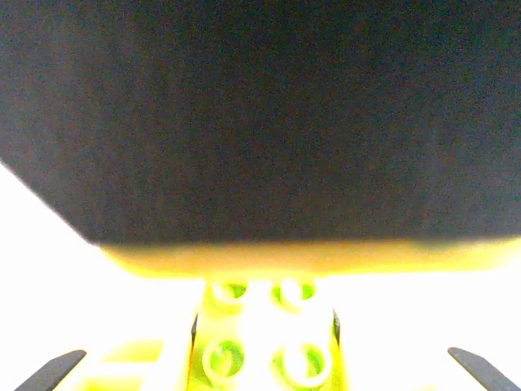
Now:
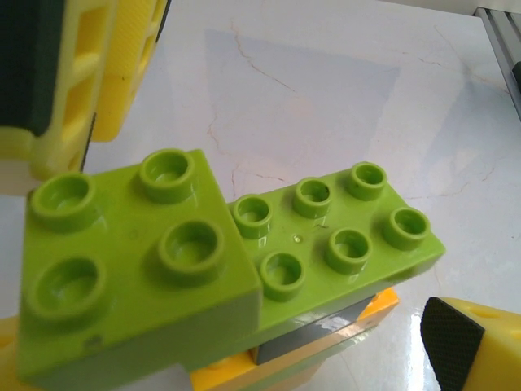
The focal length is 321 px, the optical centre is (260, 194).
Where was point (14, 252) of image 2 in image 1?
out of view
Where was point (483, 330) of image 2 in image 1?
on the gripper
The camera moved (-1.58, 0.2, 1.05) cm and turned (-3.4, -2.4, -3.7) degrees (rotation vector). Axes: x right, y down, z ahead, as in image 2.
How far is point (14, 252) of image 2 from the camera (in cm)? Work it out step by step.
Same point in image 1: out of view, so can't triangulate
Estimated depth ≈ 18.2 cm
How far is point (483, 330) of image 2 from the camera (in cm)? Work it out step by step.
Same point in image 1: it moves with the camera, so can't triangulate
Estimated depth ≈ 7.0 cm
